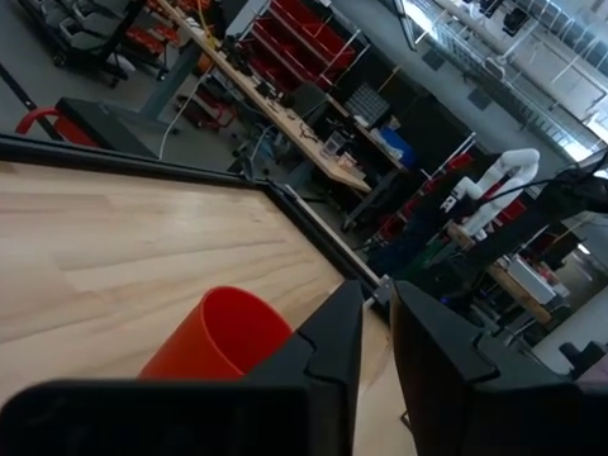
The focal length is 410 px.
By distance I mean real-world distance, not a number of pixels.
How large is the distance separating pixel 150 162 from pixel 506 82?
14.523ft

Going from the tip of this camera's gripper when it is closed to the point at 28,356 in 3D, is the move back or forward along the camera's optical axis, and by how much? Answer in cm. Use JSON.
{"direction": "forward", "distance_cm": 16.0}

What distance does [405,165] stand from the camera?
4.115 meters

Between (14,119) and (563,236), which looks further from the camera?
(563,236)

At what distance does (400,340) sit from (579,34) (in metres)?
3.952

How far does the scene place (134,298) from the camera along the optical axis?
36.8cm

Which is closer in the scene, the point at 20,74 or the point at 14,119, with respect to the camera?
the point at 14,119

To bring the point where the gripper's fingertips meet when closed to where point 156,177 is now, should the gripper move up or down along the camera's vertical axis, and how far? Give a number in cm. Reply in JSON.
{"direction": "up", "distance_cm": 8.7}

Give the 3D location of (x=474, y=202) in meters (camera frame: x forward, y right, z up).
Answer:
(2.384, 1.024, 0.156)

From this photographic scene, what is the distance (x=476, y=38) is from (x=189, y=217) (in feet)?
14.923

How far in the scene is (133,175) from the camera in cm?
53.3

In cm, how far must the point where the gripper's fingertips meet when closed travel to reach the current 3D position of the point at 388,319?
68.6

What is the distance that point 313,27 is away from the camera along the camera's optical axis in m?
4.561

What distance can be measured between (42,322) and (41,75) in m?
2.777

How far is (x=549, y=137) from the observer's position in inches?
162.11

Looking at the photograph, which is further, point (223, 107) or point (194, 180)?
point (223, 107)

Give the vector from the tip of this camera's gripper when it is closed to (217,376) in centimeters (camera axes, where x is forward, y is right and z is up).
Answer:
(13.2, -6.9, -6.5)

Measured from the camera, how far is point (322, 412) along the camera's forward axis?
0.141 feet

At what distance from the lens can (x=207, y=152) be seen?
136.40 inches

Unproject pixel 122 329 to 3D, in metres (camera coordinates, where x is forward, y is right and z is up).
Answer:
(0.332, -0.141, -0.080)

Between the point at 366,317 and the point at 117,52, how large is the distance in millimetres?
3261

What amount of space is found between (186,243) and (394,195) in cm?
359.5

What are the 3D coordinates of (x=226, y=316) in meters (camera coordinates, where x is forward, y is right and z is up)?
(0.308, -0.057, -0.065)

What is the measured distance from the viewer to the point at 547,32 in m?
3.486

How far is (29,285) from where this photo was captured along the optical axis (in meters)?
0.308

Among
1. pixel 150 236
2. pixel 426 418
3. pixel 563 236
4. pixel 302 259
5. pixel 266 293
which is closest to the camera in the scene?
pixel 426 418

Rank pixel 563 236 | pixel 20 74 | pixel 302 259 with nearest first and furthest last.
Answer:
pixel 302 259 → pixel 20 74 → pixel 563 236
